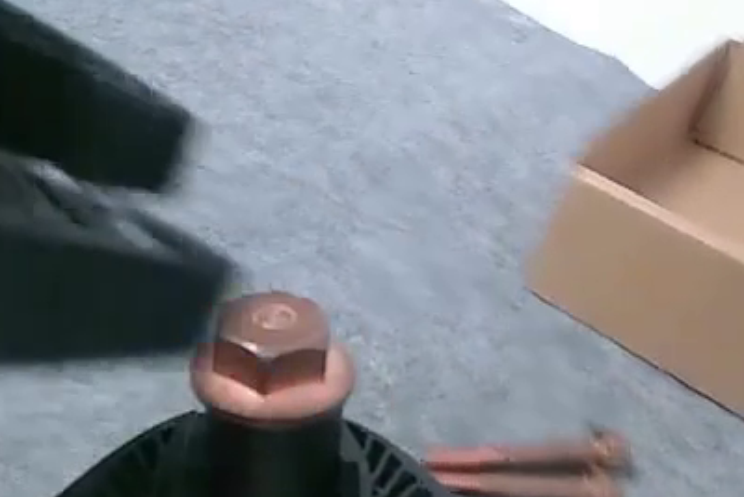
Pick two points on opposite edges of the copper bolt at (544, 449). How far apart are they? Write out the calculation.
Physical size ≈ 7.2 cm
Endpoints: (430, 451), (629, 448)
Size in the image = sqrt((629 - 430)^2 + (451 - 448)^2) = 199 px
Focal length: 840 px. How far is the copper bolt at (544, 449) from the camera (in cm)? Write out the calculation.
Distance from the camera = focal length * physical size / size in the image = 840 * 7.2 / 199 = 30.4 cm
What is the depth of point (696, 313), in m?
0.32
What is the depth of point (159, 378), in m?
0.32
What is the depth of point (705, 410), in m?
0.34
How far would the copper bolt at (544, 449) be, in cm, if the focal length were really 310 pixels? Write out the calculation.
Distance from the camera = focal length * physical size / size in the image = 310 * 7.2 / 199 = 11.2 cm
